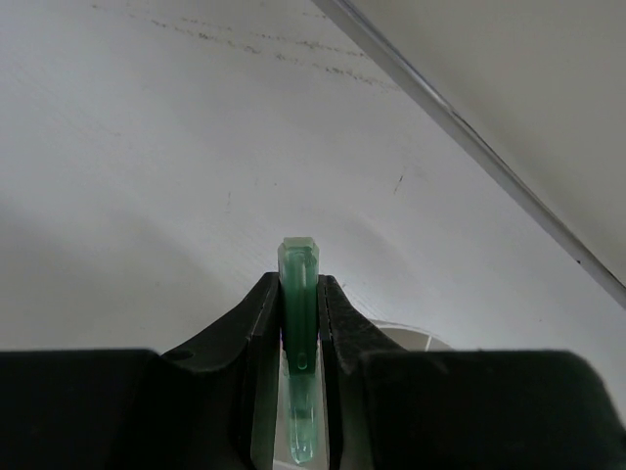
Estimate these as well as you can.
**Question:** the camera and pixel [499, 267] less than 13 cm apart? Format: JSON
**Answer:** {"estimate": false}

**Question:** Next, the distance between pixel [394, 43] and pixel [343, 286]. Answer in centimeters. Format: JSON
**Answer:** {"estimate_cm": 20.8}

**Question:** Tell me whether pixel [538, 426] is closer to the camera than pixel [343, 286]. Format: JSON
**Answer:** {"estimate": true}

**Question:** I want the one farther from the camera, pixel [394, 43] or pixel [102, 41]. Format: JSON
**Answer:** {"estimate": "pixel [394, 43]"}

**Question:** How far from the camera would you say pixel [556, 30] is, in centimeters? Format: JSON
**Answer:** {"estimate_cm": 23.4}

**Question:** What's the distance to pixel [503, 163] from the camera position, in centimeters? Format: JSON
**Answer:** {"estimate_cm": 34.5}

**Question:** What's the straight distance from pixel [538, 426] over to pixel [499, 267], in centimeters? Format: JSON
**Answer:** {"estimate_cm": 32.4}

